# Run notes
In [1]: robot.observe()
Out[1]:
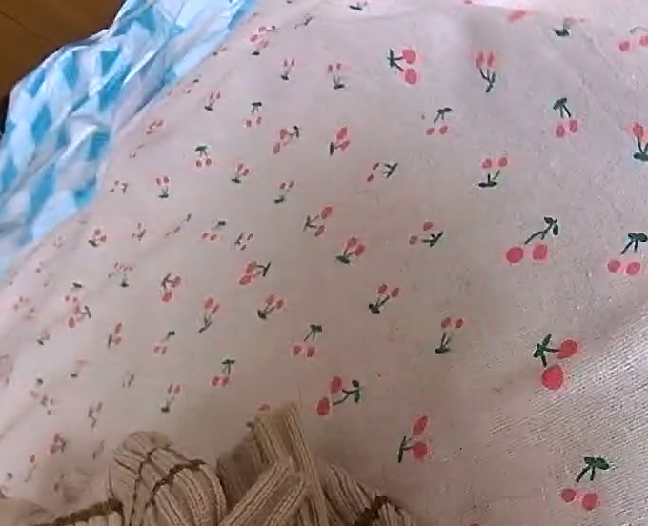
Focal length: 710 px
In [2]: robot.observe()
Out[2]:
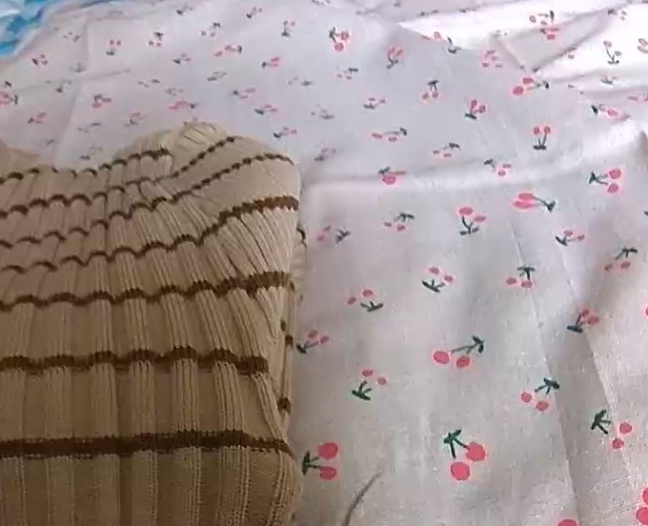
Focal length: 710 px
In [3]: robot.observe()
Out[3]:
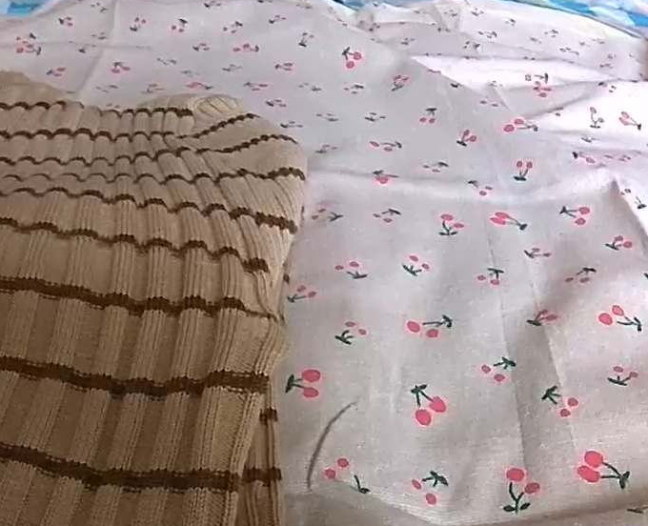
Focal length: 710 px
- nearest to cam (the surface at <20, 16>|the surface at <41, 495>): The surface at <41, 495>
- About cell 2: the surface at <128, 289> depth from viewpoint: 21.5 cm
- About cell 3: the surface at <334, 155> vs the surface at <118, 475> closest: The surface at <118, 475>
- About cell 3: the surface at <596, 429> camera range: 23.0 cm
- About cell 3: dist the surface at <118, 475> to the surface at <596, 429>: 16.1 cm
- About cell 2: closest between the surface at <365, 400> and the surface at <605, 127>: The surface at <365, 400>
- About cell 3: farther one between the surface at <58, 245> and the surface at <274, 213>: The surface at <274, 213>
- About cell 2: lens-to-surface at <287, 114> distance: 39.3 cm
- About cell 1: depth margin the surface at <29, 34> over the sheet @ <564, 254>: 192.8 cm
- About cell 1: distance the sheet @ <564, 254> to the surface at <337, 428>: 8.9 cm
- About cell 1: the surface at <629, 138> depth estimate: 19.1 cm
